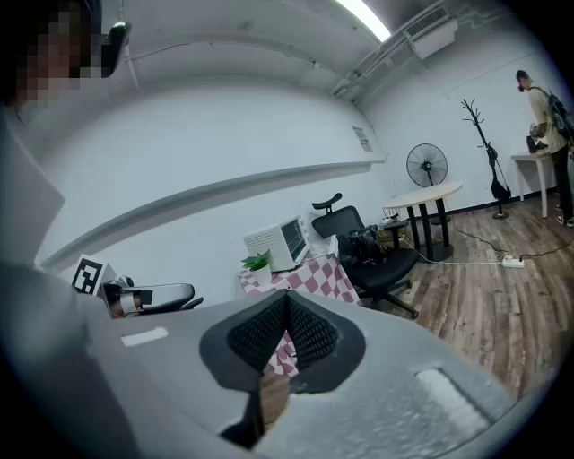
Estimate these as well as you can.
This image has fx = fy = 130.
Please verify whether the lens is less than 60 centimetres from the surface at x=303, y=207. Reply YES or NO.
NO
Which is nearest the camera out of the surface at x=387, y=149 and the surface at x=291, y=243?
It looks like the surface at x=291, y=243 is nearer.
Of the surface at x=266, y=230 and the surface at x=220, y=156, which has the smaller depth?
It's the surface at x=266, y=230.
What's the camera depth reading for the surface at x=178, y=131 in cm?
I'd say 84.9 centimetres.
